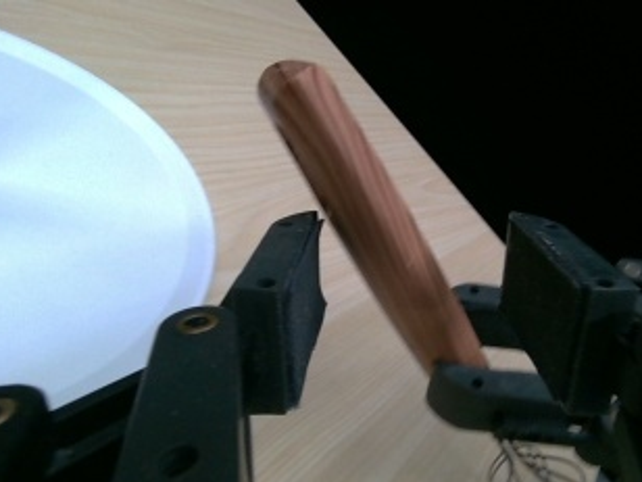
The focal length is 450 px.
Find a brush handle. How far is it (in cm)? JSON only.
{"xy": [319, 130], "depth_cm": 10.0}
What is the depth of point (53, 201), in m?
0.19
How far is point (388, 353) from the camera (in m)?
0.27
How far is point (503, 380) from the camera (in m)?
0.12
